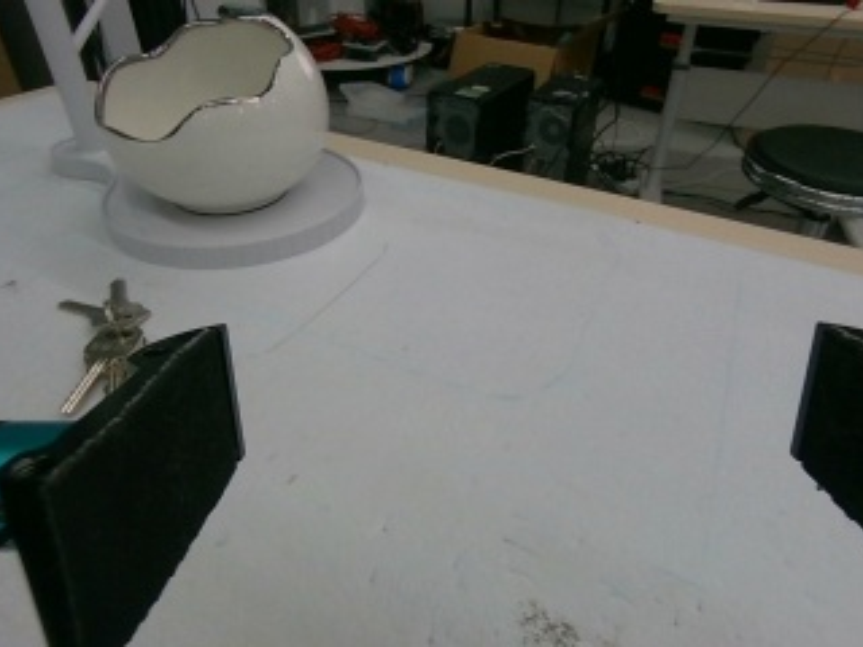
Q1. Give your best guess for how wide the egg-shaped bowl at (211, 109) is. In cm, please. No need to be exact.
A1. 13 centimetres

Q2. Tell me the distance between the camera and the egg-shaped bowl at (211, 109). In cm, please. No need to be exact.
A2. 30 centimetres

